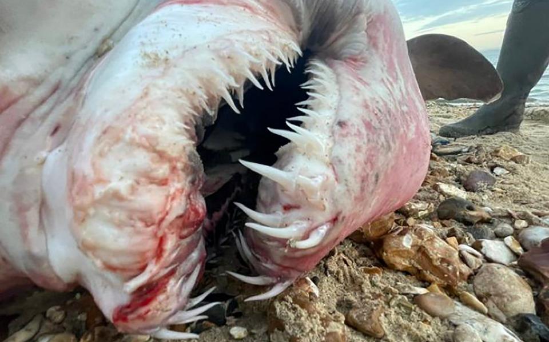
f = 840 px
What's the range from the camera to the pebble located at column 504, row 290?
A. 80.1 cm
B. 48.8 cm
B.
